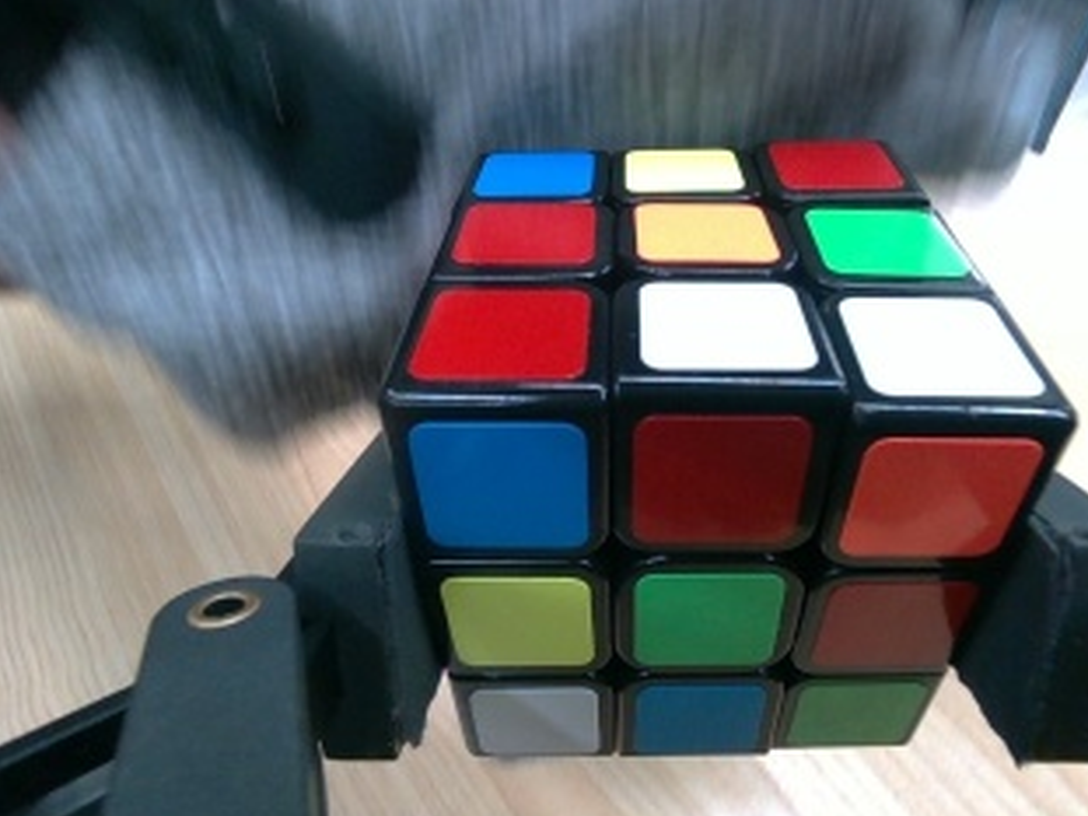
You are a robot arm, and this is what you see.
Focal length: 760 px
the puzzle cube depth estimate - 6.7 cm
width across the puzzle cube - 5.8 cm
